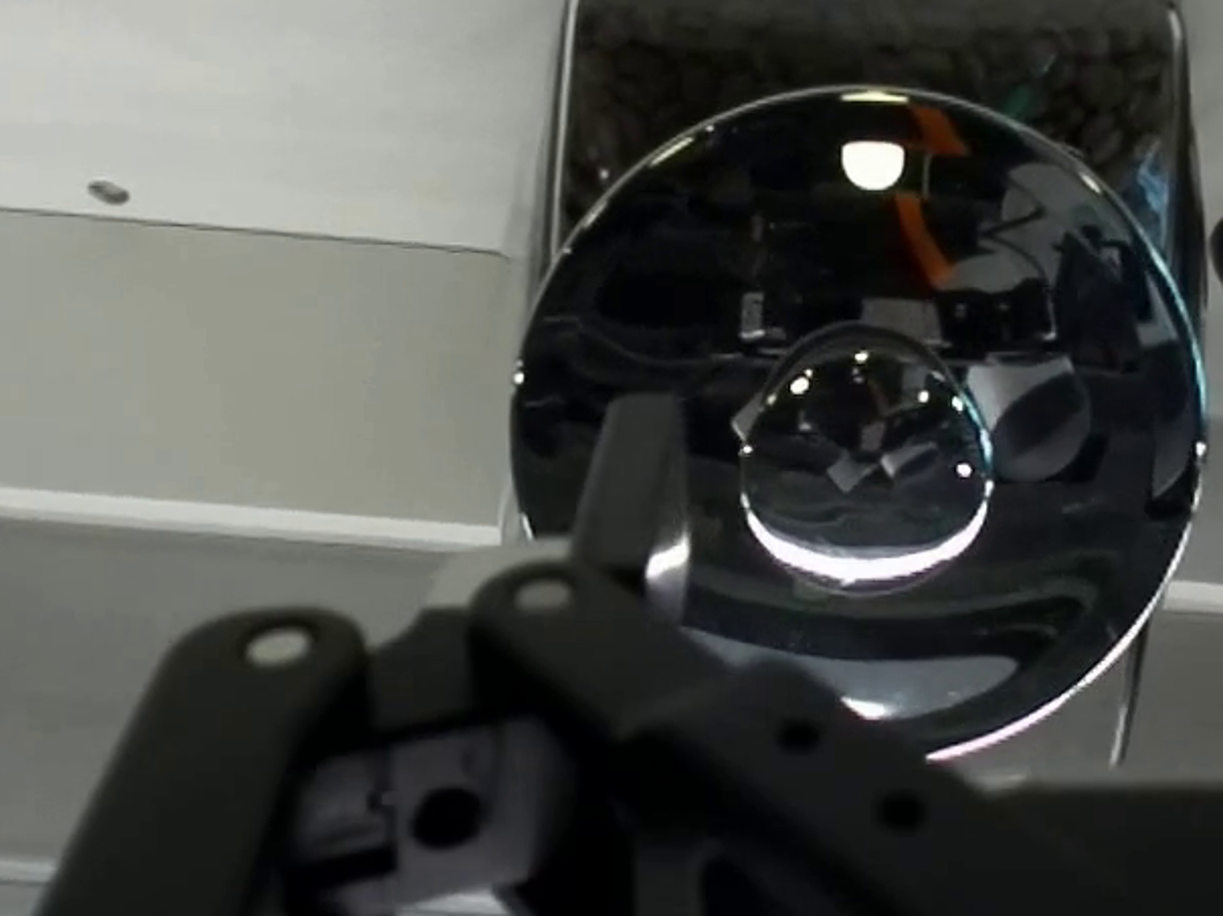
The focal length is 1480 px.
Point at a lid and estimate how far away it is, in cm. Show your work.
Pixel: (860, 271)
Edges: (567, 247), (1182, 534)
Span in pixels = sqrt((1182 - 567)^2 + (534 - 247)^2) = 679 px
Actual span ≈ 12.3 cm
Depth = focal length * actual span / span in pixels = 1480 * 12.3 / 679 = 26.8 cm
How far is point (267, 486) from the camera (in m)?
0.451
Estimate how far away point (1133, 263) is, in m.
0.265
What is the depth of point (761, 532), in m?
0.263
